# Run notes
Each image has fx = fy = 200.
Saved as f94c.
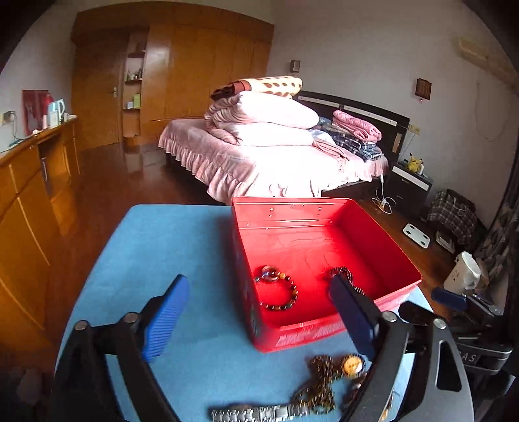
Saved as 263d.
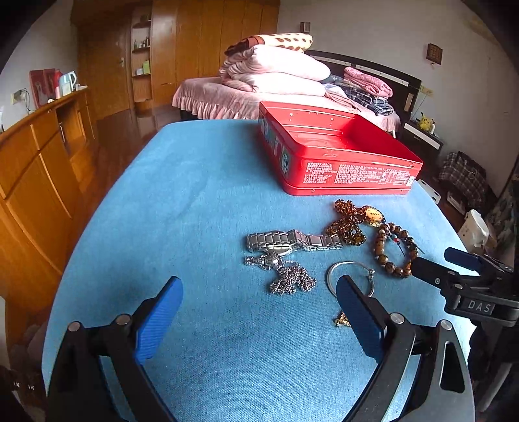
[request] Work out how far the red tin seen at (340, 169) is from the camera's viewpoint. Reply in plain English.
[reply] 0.22 meters.
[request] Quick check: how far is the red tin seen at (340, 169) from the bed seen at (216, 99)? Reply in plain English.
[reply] My estimate is 1.30 meters.
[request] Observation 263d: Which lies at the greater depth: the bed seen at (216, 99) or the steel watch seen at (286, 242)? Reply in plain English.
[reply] My answer is the bed.
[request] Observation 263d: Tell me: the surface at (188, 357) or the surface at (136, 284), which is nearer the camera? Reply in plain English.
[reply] The nearer one is the surface at (188, 357).
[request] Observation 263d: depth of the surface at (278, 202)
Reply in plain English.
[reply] Depth: 0.23 meters.
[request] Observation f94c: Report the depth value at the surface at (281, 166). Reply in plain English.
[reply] Around 0.96 meters.
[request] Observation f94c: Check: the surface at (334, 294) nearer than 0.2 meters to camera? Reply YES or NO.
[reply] YES.
